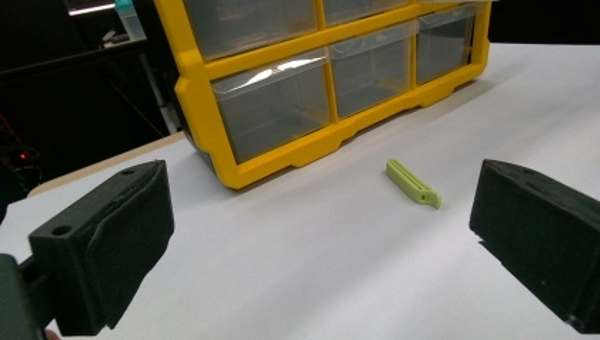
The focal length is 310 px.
1. Of point [266, 129] and point [371, 323], which lies nearer to the camera? Return JSON.
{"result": "point [371, 323]"}
2. What's the depth to point [568, 196] in cm? Return JSON.
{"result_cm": 6.8}
3. Along the viewing direction, how far away is point [248, 67] in cm? Return JSON.
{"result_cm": 25.3}
4. How far apart, point to point, are point [371, 323] and point [293, 267] in cm? Return JSON.
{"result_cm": 6.3}
